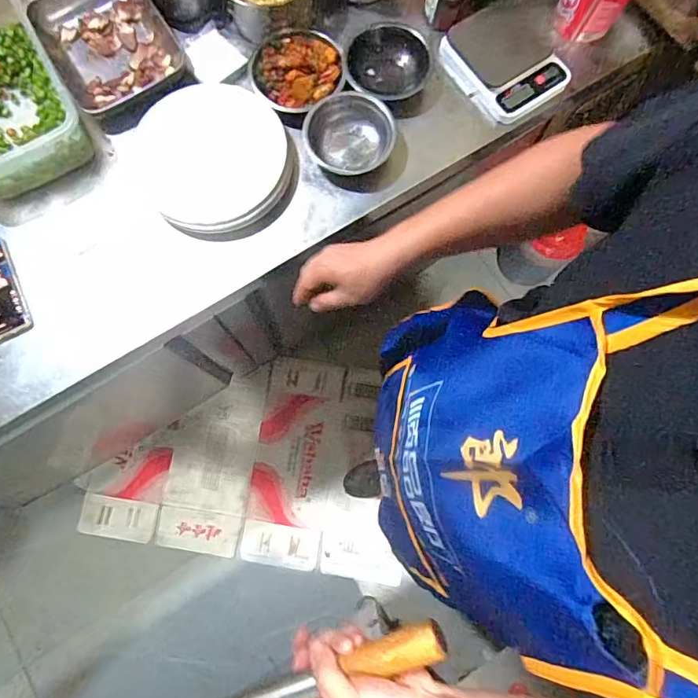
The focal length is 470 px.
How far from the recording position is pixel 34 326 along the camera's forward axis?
699 mm

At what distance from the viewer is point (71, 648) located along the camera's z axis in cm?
133.1

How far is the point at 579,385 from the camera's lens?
285mm

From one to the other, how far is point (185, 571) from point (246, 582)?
0.186 meters

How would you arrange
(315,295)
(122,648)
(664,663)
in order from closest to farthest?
(664,663) < (315,295) < (122,648)

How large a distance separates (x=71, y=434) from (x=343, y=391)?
0.777 meters

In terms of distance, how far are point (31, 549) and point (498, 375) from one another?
1.571 m

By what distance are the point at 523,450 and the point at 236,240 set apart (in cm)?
58.4

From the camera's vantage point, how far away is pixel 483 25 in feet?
2.670

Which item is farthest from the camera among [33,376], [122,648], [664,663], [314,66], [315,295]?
[122,648]

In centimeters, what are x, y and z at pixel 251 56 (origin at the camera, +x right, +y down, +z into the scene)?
(-16.0, -47.8, 74.8)

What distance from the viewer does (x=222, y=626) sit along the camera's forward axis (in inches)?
51.30

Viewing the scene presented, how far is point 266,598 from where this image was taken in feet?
4.377

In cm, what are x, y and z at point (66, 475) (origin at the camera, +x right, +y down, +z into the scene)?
(-79.9, 35.2, 130.6)

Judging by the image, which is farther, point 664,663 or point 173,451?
point 173,451

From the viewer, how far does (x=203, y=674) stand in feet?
4.115

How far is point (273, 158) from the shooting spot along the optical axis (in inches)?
29.61

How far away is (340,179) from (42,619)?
4.877 ft

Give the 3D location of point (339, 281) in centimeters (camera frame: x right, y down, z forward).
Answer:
(-1.3, -8.1, 55.5)

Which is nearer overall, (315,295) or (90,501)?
(315,295)

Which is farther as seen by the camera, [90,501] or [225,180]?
[90,501]

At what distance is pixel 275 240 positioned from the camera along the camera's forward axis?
763 millimetres

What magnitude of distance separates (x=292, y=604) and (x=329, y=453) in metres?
0.421
